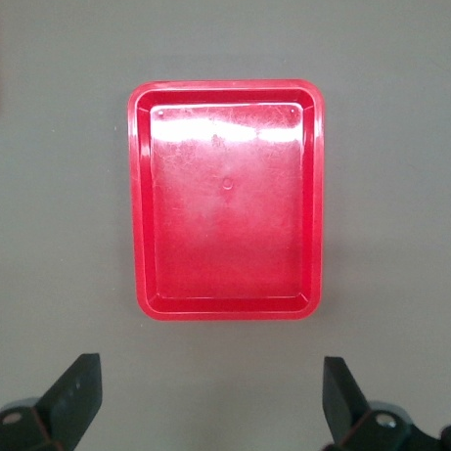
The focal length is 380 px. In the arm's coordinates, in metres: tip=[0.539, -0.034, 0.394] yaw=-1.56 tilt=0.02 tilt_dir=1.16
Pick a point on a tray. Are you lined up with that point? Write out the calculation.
Tray: pixel (226, 153)
Spot straight below the gripper: (236, 238)
Error right in the image ≈ -0.012 m
Error up in the image ≈ 0.124 m
Image right, in the arm's axes = (cos(yaw), sin(yaw)) = (cos(-1.56), sin(-1.56)) = (0.011, -1.000)
Image up, in the arm's axes = (-sin(yaw), cos(yaw)) = (1.000, 0.011)
Move = error right × image right + error up × image up = -0.012 × (0.011, -1.000) + 0.124 × (1.000, 0.011) = (0.124, 0.013) m
Goal = tip + move = (0.539, -0.034) + (0.124, 0.013) = (0.663, -0.021) m
Distance to move = √(0.124² + 0.013²) = 0.125 m
Lined up (within 0.02 m)? 0.125 ≥ 0.02, so no
